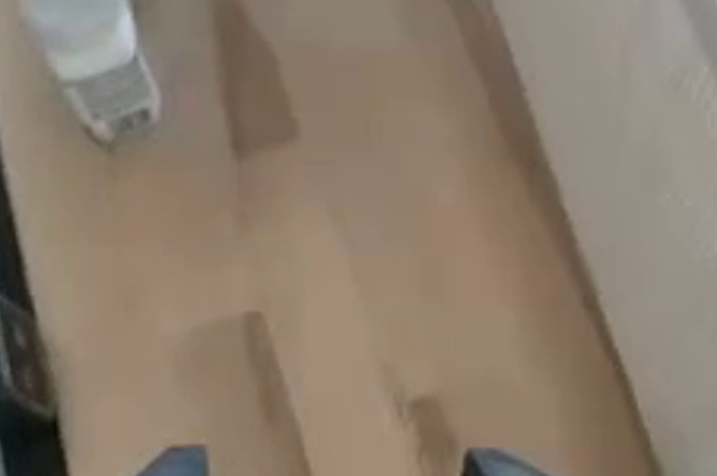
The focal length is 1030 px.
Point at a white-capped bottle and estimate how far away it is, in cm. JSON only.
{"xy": [77, 1], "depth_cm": 39.9}
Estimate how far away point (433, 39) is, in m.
0.47
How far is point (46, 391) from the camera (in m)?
0.42
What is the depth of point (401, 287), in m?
0.43
